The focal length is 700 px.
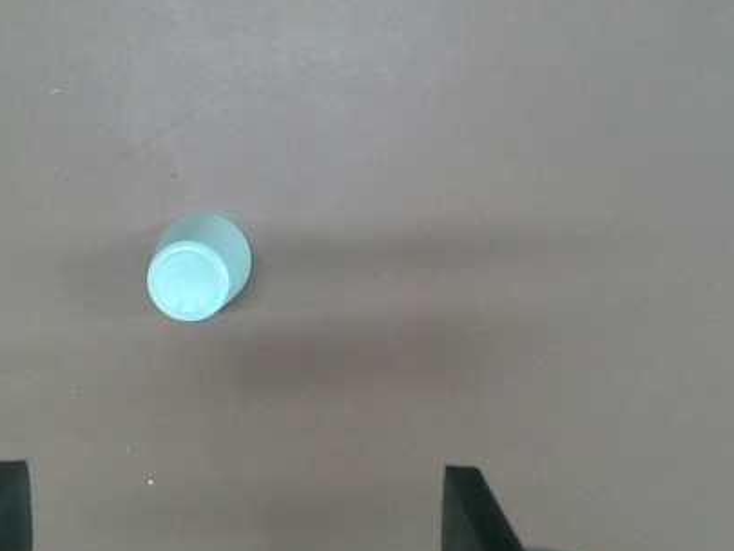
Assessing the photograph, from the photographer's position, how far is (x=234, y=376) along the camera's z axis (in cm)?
57.1

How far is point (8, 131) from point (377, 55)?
11.51 inches

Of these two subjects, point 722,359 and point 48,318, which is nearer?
point 48,318

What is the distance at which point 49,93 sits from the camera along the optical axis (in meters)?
0.509

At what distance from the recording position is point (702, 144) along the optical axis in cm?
56.5

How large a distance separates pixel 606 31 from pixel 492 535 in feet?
1.638

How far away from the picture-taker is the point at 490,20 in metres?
0.529

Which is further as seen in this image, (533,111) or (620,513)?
(620,513)

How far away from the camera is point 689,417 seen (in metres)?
0.612

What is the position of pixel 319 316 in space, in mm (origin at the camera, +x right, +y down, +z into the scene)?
(-39, 32, 566)

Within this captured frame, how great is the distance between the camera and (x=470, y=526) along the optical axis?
0.130m

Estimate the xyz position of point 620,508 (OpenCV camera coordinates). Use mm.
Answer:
(210, 194, 624)

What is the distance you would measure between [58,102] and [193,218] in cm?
13.7

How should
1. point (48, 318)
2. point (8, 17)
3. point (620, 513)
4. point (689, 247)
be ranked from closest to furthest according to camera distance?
point (8, 17)
point (48, 318)
point (689, 247)
point (620, 513)

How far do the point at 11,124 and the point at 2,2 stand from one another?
3.61 inches

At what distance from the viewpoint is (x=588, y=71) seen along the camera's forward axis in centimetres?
54.4

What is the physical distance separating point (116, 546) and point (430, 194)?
39.6cm

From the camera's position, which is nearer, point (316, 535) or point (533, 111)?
point (533, 111)

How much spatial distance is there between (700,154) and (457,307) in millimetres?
221

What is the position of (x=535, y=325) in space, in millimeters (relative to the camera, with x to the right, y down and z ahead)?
(133, 39, 584)

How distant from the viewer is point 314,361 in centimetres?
57.4

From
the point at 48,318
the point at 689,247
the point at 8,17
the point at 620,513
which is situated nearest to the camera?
the point at 8,17

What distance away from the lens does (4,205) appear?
0.524 m
